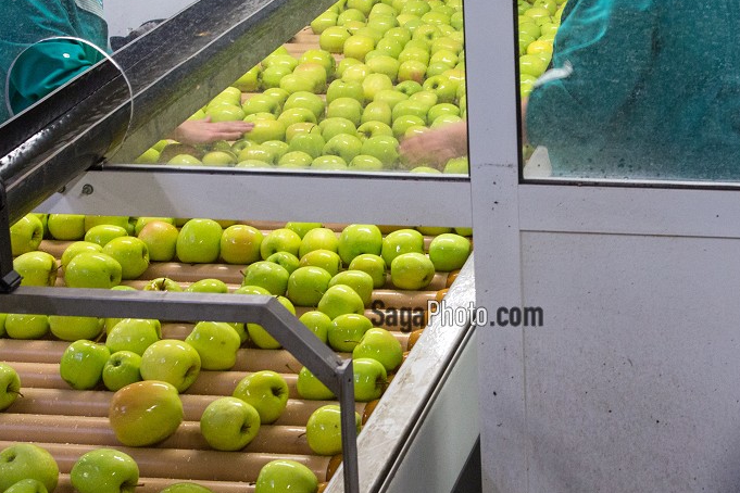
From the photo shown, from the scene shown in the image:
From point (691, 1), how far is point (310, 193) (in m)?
0.75

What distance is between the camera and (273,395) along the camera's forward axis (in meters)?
2.52

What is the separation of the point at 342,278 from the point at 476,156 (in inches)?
17.4

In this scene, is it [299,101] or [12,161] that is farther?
[299,101]

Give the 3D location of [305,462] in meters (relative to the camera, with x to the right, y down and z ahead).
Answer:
(-0.10, 0.33, 2.39)

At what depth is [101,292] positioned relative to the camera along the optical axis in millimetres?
2020

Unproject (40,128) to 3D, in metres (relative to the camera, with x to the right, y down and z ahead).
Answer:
(-0.45, -0.16, 2.17)

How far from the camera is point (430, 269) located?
9.70 feet

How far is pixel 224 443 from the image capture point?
242cm

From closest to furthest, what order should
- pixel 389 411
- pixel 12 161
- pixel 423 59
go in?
pixel 12 161 → pixel 389 411 → pixel 423 59

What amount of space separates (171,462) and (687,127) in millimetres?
974

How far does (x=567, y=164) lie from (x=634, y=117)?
134 mm

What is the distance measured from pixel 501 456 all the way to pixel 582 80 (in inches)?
26.9

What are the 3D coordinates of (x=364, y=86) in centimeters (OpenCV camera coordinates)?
(-1, -30, 291)

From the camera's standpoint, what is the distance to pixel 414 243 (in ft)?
10.1

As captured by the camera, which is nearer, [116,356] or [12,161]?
[12,161]

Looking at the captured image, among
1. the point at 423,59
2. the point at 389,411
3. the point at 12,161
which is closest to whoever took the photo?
the point at 12,161

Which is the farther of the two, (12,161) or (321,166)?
(321,166)

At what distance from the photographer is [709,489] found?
8.61 ft

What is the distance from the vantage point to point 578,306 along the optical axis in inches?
102

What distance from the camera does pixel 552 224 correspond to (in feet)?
8.39

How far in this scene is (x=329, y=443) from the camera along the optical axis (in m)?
2.37

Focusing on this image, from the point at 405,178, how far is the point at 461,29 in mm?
271
